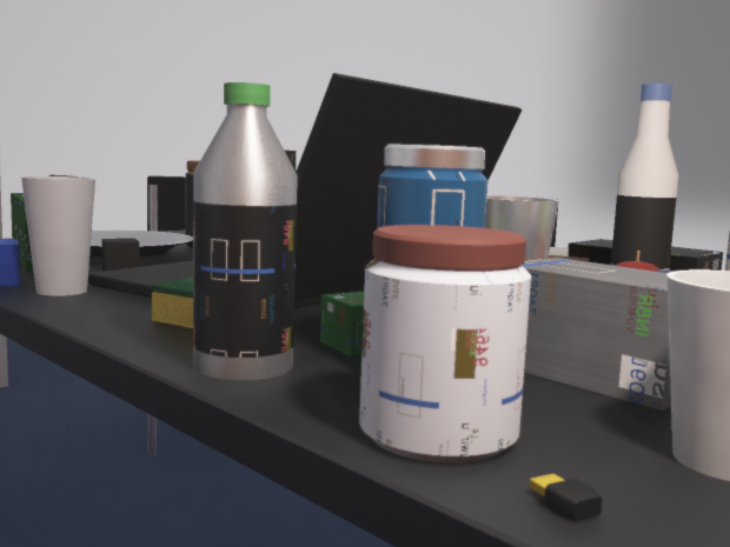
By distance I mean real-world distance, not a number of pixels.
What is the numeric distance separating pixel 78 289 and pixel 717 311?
0.60 metres

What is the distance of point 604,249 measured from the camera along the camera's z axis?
94.5 centimetres

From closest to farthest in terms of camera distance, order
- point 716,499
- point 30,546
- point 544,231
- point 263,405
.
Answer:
point 716,499, point 263,405, point 544,231, point 30,546

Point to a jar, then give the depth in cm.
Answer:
[444,341], 35.0 cm

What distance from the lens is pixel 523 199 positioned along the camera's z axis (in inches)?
29.41

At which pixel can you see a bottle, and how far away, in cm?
(244, 245), 47.1 cm

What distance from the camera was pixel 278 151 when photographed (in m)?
0.48

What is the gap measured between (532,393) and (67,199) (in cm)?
47.9

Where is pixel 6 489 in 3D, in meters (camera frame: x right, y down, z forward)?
(-0.986, 0.596, 2.064)

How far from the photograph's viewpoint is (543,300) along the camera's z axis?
0.51 metres

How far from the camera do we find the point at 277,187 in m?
0.47

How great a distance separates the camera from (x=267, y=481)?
7.150ft

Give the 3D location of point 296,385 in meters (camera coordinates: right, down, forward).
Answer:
(-0.044, 0.071, 0.479)

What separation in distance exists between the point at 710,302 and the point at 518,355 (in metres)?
0.09

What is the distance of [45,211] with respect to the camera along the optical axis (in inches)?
28.03

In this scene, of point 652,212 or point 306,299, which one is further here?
point 652,212

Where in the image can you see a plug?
[568, 497]

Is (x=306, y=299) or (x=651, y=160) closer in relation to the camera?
(x=306, y=299)

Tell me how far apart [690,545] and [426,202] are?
23.3 centimetres

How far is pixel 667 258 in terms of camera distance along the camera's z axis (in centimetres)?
79.4
